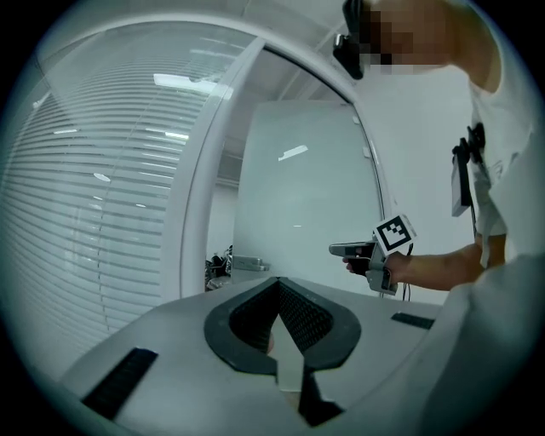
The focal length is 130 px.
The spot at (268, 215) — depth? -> Approximately 29 in.
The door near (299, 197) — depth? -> Approximately 28 in.
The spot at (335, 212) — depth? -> Approximately 25 in.
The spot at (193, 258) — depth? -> Approximately 8 in.
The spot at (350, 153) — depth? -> Approximately 27 in.
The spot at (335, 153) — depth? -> Approximately 28 in.
